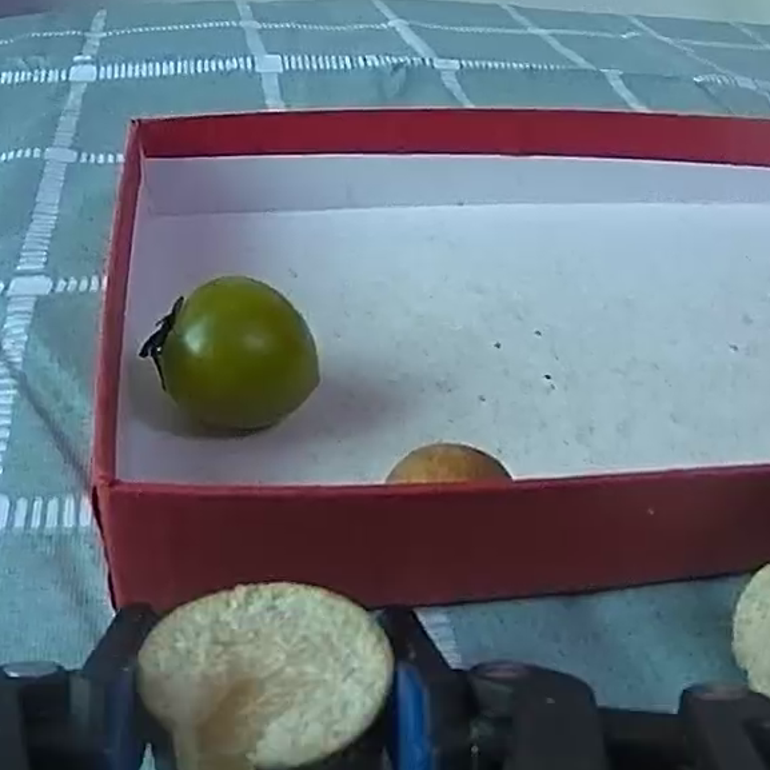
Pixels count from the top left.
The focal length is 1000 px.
Determine whether the green lime at pixel column 235, row 355 is narrower than 7 centimetres. Write 1 for yes and 0 for no.
1
